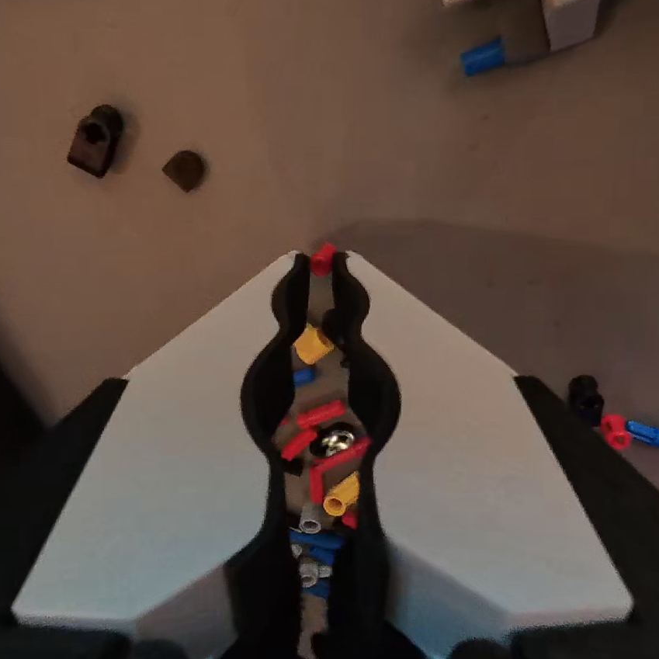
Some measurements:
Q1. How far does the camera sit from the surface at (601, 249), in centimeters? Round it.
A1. Approximately 15 centimeters.

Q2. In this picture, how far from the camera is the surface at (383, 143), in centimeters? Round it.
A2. 14 centimeters from the camera.

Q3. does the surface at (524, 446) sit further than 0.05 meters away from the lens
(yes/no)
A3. yes

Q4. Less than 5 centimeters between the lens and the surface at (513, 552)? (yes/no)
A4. no

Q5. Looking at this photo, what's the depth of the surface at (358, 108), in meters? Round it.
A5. About 0.14 meters from the camera.

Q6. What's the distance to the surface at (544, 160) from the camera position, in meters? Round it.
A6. Its depth is about 0.14 meters.

